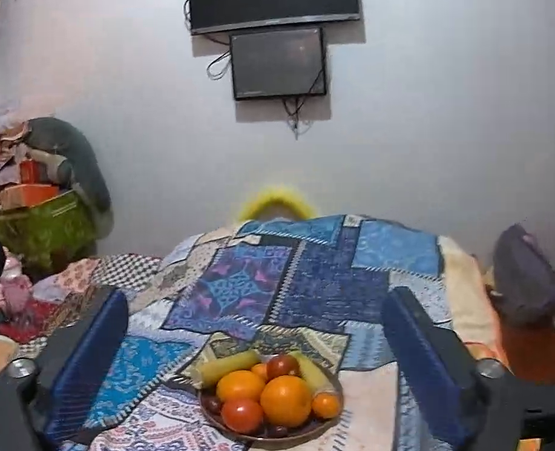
Is point [381, 361] in excess of 0.4 meters from the lens?
Answer:
Yes
Please identify which of point [526, 360] and point [525, 228] is nearest the camera.
Answer:
point [526, 360]
If you stretched a string from point [6, 207] straight to point [525, 228], how long would it be? Use m. Just the number.
Answer:
2.47
Distance of point [6, 207] from camera < 3 meters?
Answer:
Yes
Tell which is farther away: point [451, 51] or point [217, 419].
Answer:
point [451, 51]
